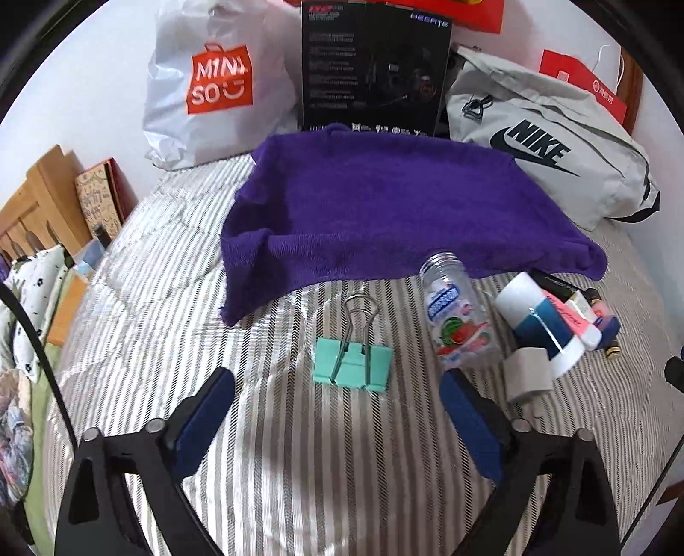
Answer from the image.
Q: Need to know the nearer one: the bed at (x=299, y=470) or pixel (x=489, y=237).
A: the bed at (x=299, y=470)
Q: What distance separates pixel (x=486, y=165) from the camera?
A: roughly 29.4 cm
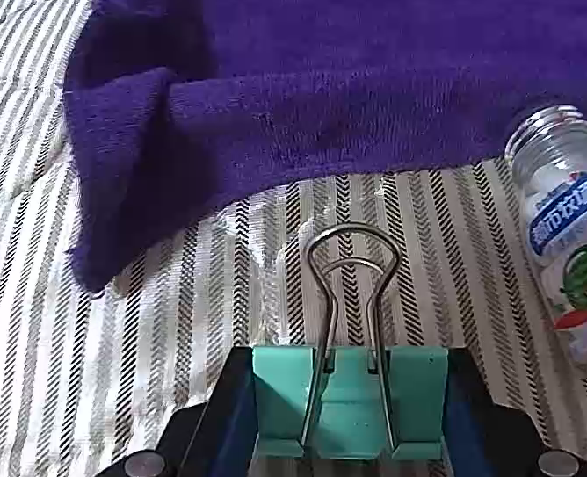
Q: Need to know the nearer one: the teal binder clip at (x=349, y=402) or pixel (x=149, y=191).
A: the teal binder clip at (x=349, y=402)
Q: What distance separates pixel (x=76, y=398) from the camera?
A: roughly 13.7 cm
